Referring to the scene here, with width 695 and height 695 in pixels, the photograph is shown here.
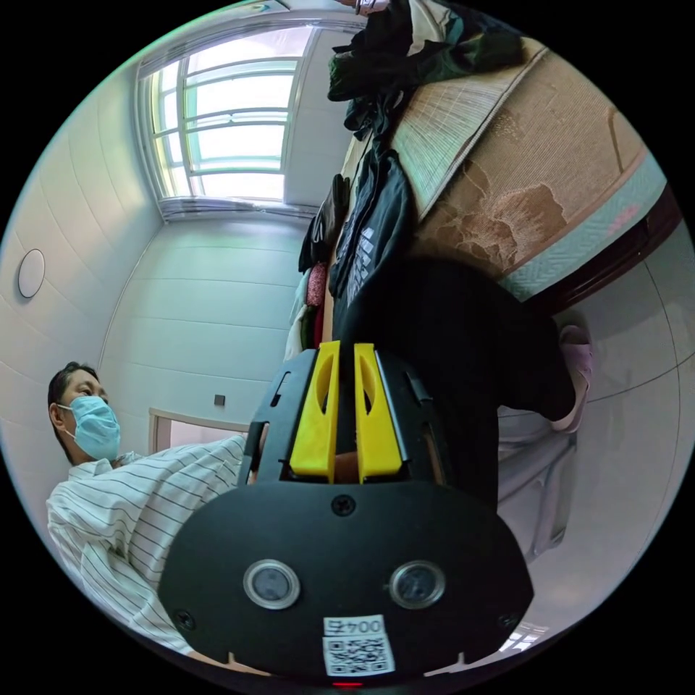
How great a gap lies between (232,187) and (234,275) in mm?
1373

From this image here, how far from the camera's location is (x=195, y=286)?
1.896m

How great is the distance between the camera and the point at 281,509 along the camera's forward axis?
0.043 meters

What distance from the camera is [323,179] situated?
187.9cm

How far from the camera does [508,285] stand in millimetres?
248

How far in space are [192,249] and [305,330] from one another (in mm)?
2350

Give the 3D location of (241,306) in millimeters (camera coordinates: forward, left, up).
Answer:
(1995, 1177, 512)

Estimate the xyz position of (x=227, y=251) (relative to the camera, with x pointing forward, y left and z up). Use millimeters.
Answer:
(2099, 1535, 1284)

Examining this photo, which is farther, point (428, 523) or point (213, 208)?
point (213, 208)

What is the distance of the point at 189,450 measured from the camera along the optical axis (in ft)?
0.760

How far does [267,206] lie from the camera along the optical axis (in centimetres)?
215.9

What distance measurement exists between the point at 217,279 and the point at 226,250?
46.2 cm

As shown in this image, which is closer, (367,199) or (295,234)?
(367,199)

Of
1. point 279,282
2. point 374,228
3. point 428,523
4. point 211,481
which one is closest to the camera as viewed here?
point 428,523

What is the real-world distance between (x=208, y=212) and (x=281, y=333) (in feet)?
7.078

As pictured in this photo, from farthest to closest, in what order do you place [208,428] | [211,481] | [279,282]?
[279,282] > [208,428] > [211,481]

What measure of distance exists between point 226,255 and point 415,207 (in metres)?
2.667

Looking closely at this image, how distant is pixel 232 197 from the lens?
2.014 meters

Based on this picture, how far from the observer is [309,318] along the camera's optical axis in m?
1.182

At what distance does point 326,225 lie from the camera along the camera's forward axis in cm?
101.2

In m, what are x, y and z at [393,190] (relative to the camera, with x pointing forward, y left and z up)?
(0.291, -0.080, 0.295)

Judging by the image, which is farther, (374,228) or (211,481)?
(374,228)

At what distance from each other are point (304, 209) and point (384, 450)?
2.975m
